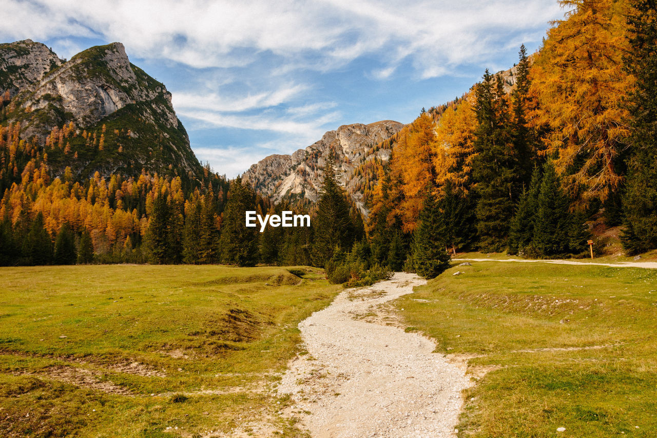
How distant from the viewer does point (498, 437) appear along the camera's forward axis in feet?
24.2

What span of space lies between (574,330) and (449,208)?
37.0 metres

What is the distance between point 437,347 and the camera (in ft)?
53.2

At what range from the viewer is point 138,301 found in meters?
24.8

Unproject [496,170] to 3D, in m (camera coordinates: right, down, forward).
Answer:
(26.96, -7.76, 47.44)

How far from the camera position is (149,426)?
854cm

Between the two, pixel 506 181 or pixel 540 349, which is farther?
pixel 506 181

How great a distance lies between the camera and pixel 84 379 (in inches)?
452

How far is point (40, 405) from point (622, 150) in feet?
166

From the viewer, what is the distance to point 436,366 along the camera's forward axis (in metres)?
13.6

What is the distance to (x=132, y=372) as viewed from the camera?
13.1m

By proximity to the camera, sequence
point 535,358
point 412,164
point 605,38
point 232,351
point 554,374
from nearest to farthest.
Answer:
point 554,374 < point 535,358 < point 232,351 < point 605,38 < point 412,164

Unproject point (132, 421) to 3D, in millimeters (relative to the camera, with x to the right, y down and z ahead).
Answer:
(-5842, 6017, 8773)

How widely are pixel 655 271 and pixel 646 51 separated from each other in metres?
21.4

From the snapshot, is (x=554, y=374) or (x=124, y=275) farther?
(x=124, y=275)

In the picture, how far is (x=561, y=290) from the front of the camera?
855 inches

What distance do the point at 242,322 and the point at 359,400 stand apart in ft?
48.2

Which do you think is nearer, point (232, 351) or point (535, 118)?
point (232, 351)

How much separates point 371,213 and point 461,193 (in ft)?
82.0

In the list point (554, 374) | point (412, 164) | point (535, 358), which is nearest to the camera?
point (554, 374)

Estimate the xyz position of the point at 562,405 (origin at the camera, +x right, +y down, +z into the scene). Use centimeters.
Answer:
(632, 505, 797)

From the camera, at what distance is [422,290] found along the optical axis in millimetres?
37031

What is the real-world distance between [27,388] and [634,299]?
90.5 feet
